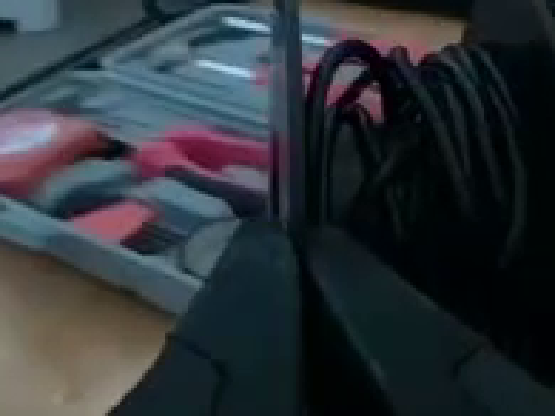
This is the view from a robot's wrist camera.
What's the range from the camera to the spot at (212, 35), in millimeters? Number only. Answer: 552
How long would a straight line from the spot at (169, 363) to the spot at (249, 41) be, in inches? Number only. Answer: 19.2
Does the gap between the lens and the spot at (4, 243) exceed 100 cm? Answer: No
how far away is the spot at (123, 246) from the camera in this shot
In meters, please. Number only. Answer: 0.371
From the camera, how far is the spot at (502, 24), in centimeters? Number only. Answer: 14.7
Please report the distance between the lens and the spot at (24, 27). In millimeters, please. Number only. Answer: 2692
